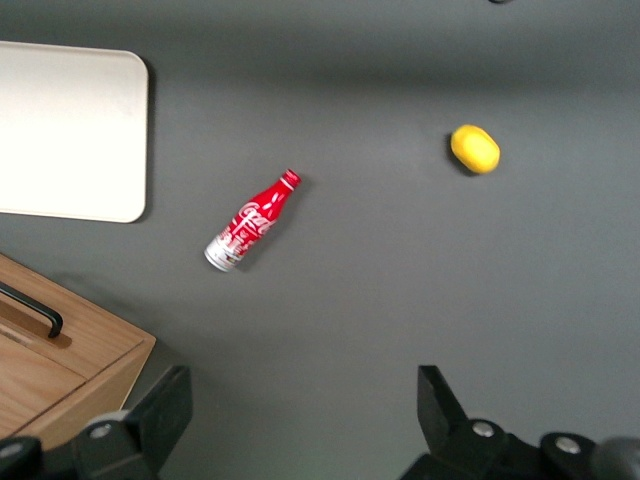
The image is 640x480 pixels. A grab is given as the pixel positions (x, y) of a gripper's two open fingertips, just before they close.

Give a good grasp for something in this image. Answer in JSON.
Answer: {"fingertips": [[466, 121], [478, 178]]}

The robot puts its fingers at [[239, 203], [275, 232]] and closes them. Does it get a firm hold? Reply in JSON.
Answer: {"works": true}

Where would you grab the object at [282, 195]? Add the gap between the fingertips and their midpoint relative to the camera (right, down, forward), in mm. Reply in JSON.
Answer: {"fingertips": [[238, 204], [271, 235]], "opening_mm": 72, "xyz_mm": [-111, -32, 619]}

